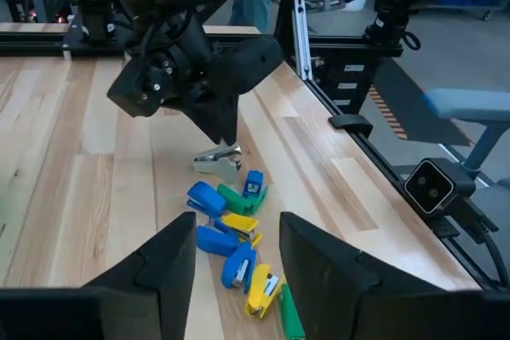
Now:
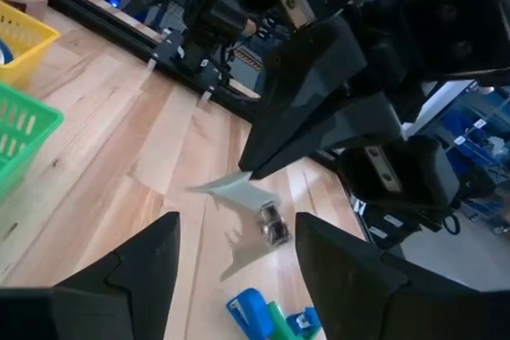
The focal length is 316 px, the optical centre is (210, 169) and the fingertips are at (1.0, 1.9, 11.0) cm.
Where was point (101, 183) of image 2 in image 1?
[57, 169]
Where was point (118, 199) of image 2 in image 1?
[75, 174]
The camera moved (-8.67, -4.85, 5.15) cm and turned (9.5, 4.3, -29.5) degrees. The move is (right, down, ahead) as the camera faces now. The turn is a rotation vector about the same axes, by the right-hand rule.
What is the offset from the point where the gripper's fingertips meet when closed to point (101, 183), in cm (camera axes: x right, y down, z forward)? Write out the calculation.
Same point in image 1: (57, 169)
Lens distortion: small
Corrected for the turn = (57, 169) rotated by (-9.5, -4.3, 29.5) degrees = (36, 136)
Shift in x = 36 - 101 = -65 px
Pixels from centre = 36 - 210 = -174 px
Depth = (focal length * move right - pixels from centre * move ahead) / shift = (316 * (-8.67) - (-174) * 5.15) / (-65) = (-2739.72 - (-896.1)) / (-65) = -1843.62 / (-65) = 28.4 cm
Right of the camera = (x - centre x) * depth / focal length = (101 - 210) * 28.4 / 316 = -9.8 cm
Down from the camera = (y - centre y) * depth / focal length = (183 - 169) * 28.4 / 316 = 1.3 cm
Offset = (right, down, depth) - fingertips = (-9.8, 1.3, 28.4) - (1.0, 1.9, 11.0) = (-10.8, -0.6, 17.4) cm
Between the fingers? no
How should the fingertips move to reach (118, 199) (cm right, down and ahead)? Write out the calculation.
Same point in image 1: (75, 174)
Lens distortion: small
Corrected for the turn = (75, 174) rotated by (-9.5, -4.3, 29.5) degrees = (50, 150)
Shift in x = 50 - 118 = -68 px
Pixels from centre = 50 - 210 = -160 px
Depth = (focal length * move right - pixels from centre * move ahead) / shift = (316 * (-8.67) - (-160) * 5.15) / (-68) = (-2739.72 - (-824)) / (-68) = -1915.72 / (-68) = 28.2 cm
Right of the camera = (x - centre x) * depth / focal length = (118 - 210) * 28.2 / 316 = -8.2 cm
Down from the camera = (y - centre y) * depth / focal length = (199 - 169) * 28.2 / 316 = 2.7 cm
Offset = (right, down, depth) - fingertips = (-8.2, 2.7, 28.2) - (1.0, 1.9, 11.0) = (-9.2, 0.8, 17.2) cm
Between the fingers? no
